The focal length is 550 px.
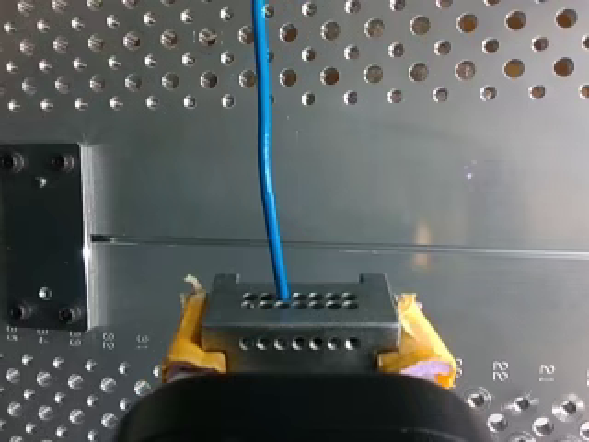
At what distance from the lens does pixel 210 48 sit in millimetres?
272

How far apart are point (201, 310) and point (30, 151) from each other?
0.699ft

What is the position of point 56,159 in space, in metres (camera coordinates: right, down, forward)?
(-0.124, -0.032, 0.289)

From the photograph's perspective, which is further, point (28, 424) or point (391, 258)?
point (28, 424)

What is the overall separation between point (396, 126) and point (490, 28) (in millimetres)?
56

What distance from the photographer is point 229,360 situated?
0.385 ft

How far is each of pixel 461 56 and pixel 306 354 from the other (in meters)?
0.181

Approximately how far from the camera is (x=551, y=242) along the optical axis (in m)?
0.246

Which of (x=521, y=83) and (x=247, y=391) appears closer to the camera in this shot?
(x=247, y=391)

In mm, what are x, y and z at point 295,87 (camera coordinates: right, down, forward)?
(0, -63, 264)

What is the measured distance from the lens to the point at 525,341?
0.827 ft

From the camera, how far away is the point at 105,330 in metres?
0.298

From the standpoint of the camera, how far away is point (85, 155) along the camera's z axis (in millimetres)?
290

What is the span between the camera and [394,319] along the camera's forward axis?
114 millimetres

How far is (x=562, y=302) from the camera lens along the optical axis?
0.247 metres

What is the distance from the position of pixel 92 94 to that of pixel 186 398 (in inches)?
9.50

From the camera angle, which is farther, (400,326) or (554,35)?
(554,35)

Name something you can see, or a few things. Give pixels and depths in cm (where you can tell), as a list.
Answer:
- blue cable (267,174)
- black plate (43,236): 29.6 cm
- grey perforated connector block (299,312): 11.6 cm
